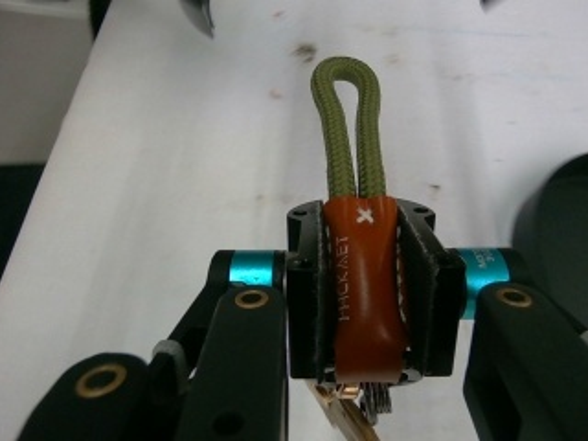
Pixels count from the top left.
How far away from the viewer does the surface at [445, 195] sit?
264 millimetres
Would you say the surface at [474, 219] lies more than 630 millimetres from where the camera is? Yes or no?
no
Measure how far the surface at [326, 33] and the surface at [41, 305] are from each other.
292 millimetres
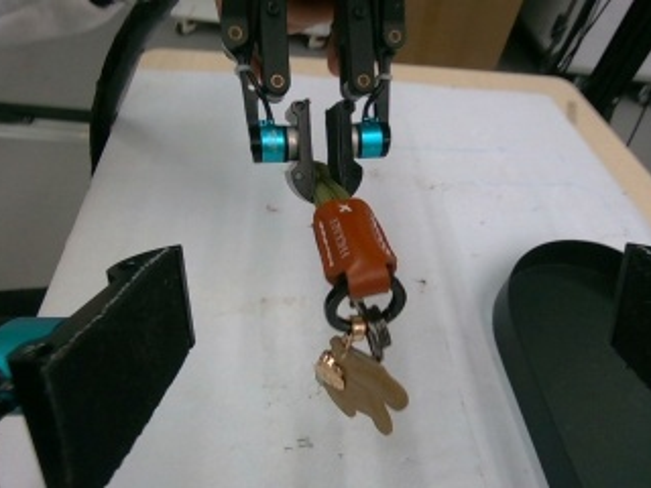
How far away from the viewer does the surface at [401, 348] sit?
292 millimetres
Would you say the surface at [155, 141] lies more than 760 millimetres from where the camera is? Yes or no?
no
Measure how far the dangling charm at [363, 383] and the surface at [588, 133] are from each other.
538 millimetres
